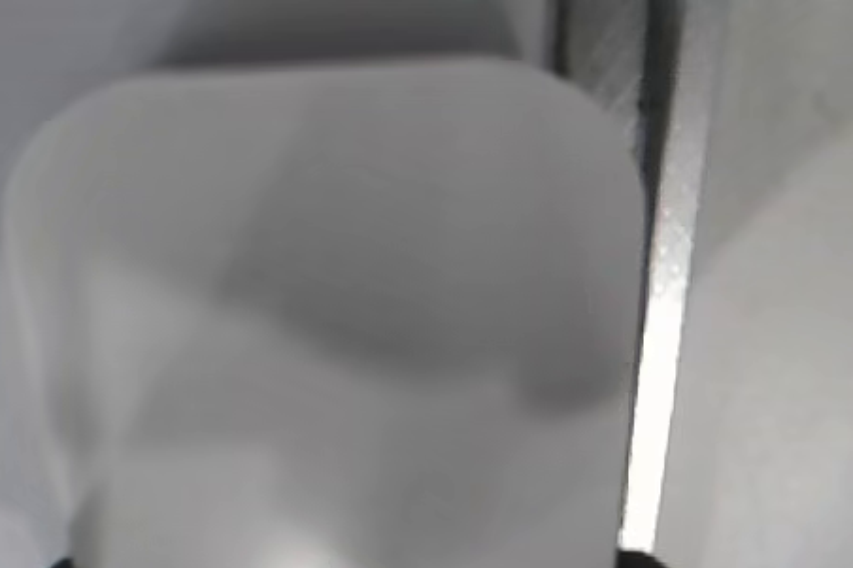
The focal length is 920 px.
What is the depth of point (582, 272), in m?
0.089
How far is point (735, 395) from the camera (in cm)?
14.3
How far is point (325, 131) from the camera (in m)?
0.084
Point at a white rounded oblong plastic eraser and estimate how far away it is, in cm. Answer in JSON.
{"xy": [329, 300], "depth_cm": 9.0}
